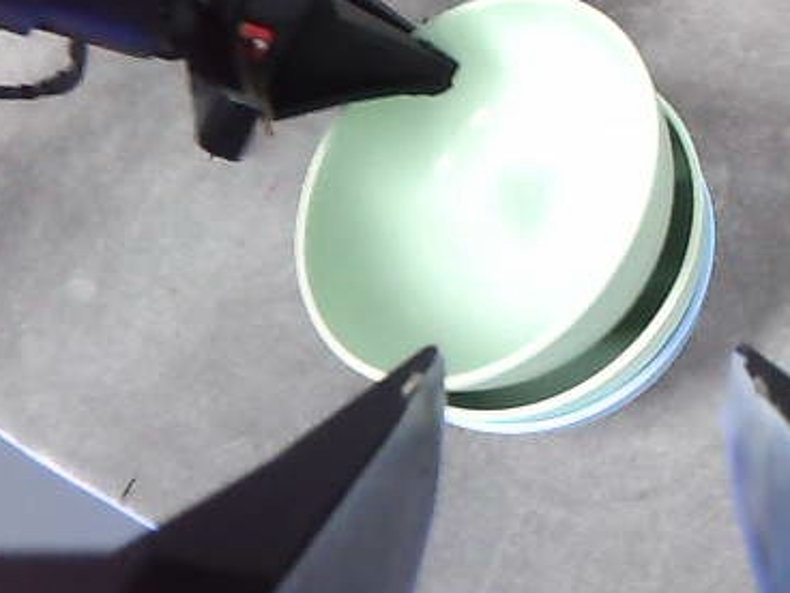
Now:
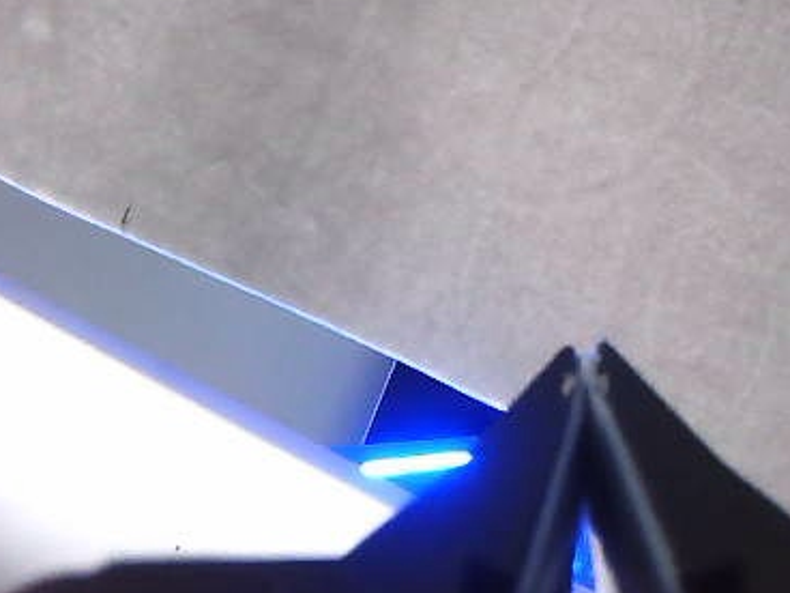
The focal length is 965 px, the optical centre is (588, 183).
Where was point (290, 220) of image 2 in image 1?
hidden
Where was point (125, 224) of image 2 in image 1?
[126, 497]
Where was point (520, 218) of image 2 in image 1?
[552, 525]
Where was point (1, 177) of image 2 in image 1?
[5, 435]
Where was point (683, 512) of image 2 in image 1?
on the gripper
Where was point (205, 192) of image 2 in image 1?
[219, 469]
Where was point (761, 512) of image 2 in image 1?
on the gripper
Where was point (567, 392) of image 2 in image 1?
on the gripper
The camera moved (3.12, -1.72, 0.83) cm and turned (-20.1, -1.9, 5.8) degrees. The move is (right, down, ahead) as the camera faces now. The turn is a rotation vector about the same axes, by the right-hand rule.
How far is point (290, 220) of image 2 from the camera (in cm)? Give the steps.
Same point in image 1: hidden, so can't triangulate
Depth by eye ≈ 40.0 cm
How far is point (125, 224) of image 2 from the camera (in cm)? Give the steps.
Same point in image 1: (126, 497)
Lens distortion: small
With the camera's turn undone = (126, 497) rotated by (20.1, 1.9, -5.8) degrees = (204, 187)
Shift in x = 204 - 125 = 79 px
Pixels from centre = 204 - 588 = -384 px
Depth = (focal length * move right - pixels from centre * move ahead) / shift = (965 * 3.12 - (-384) * 0.83) / 79 = (3010.8 - (-318.72)) / 79 = 3329.52 / 79 = 42.1 cm
